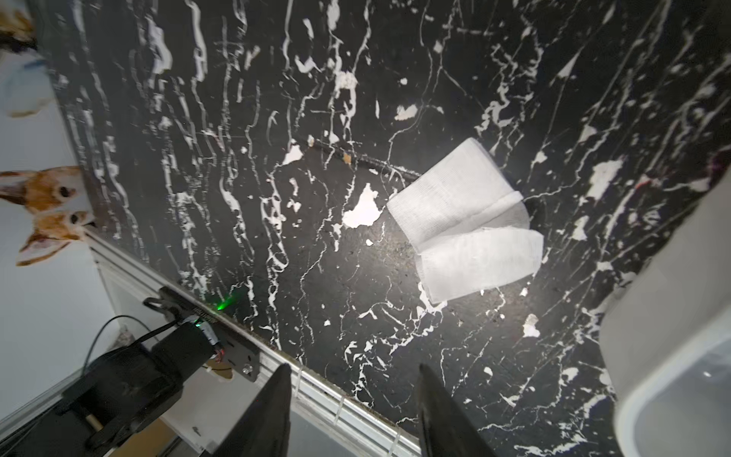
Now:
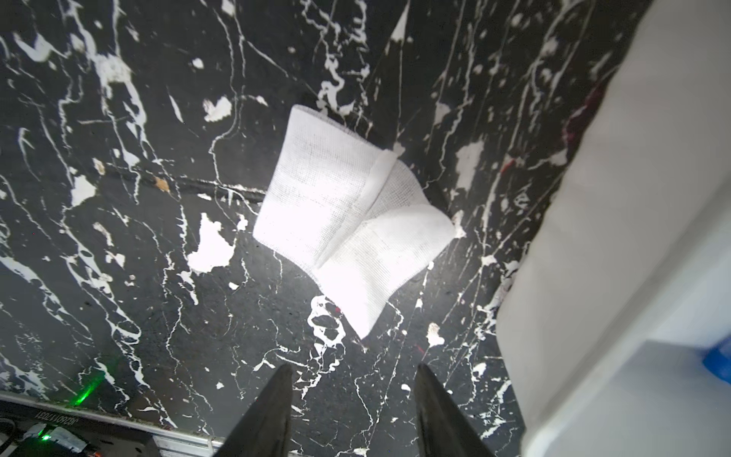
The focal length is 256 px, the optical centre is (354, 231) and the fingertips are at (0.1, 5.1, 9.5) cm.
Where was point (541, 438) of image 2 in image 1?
[627, 409]
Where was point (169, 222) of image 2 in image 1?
[341, 186]
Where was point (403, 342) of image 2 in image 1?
[499, 325]
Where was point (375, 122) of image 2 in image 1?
[526, 134]
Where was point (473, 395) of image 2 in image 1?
[556, 400]
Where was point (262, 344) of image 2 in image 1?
[374, 296]
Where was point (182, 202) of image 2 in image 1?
[356, 173]
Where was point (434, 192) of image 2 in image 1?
[564, 196]
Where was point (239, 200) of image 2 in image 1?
[397, 178]
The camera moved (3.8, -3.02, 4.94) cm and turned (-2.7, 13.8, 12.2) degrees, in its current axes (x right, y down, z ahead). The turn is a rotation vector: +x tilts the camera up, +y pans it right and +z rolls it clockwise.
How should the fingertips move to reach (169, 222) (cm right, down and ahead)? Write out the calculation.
Match in image 1: (341, 186)
Lens distortion: small
Without the rotation = (341, 186) rotated by (2.7, -13.8, -12.2) degrees = (266, 182)
Parallax in x = 266 − 169 = 97 px
Pixels from centre = 266 − 354 = -88 px
Depth = (focal length × move right − pixels from centre × move ahead) / parallax = (256 × 3.8 − (-88) × 4.94) / 97 = (972.8 − (-434.72)) / 97 = 1407.52 / 97 = 14.5 cm
Right of the camera = (x − centre x) × depth / focal length = (169 − 354) × 14.5 / 256 = -10.5 cm
Down from the camera = (y − centre y) × depth / focal length = (222 − 231) × 14.5 / 256 = -0.5 cm
Offset = (right, down, depth) − fingertips = (-10.5, -0.5, 14.5) − (0.1, 5.1, 9.5) = (-10.6, -5.6, 5.0) cm
Between the fingers? no
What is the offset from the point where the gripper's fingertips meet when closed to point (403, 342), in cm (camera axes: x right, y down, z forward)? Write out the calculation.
Match in image 1: (499, 325)
Lens distortion: small
Without the rotation = (499, 325) rotated by (2.7, -13.8, -12.2) degrees = (438, 280)
Parallax in y = 280 − 342 = -62 px
Pixels from centre = 280 − 231 = 49 px
Depth = (focal length × move down − pixels from centre × move ahead) / parallax = (256 × (-3.02) − 49 × 4.94) / (-62) = (-773.12 − 242.06) / (-62) = -1015.18 / (-62) = 16.4 cm
Right of the camera ≈ 3.2 cm
Down from the camera ≈ 6.7 cm
Offset = (right, down, depth) − fingertips = (3.2, 6.7, 16.4) − (0.1, 5.1, 9.5) = (3.1, 1.6, 6.9) cm
Between the fingers? no
